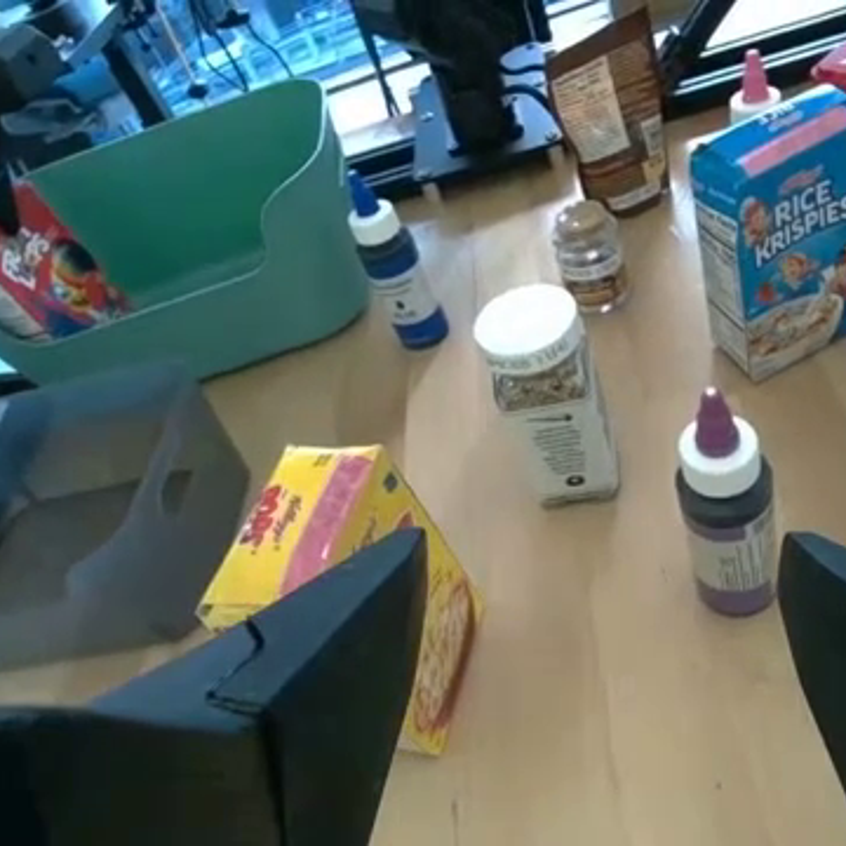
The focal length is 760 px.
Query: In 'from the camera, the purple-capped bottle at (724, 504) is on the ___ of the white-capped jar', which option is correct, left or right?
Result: right
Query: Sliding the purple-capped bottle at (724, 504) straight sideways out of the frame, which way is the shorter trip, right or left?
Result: right
